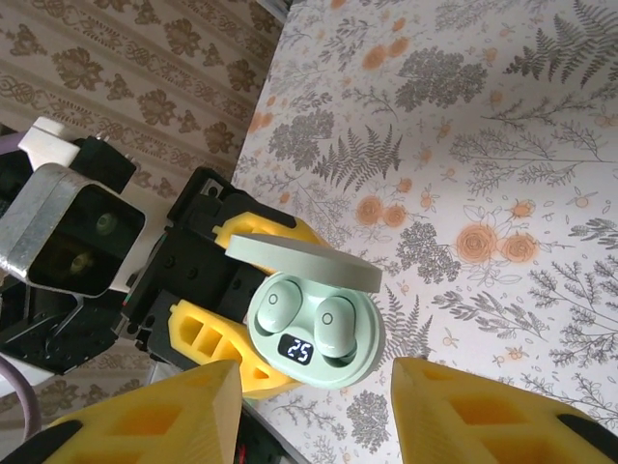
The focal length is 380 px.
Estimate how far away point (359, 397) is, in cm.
43.7
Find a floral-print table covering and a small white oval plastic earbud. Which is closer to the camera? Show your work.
Floral-print table covering: at (438, 134), depth ≈ 45.0 cm
Small white oval plastic earbud: at (280, 306), depth ≈ 14.6 cm
Compare the depths: 14.6 < 45.0
Answer: small white oval plastic earbud
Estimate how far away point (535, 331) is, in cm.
33.2
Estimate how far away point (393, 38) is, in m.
0.541
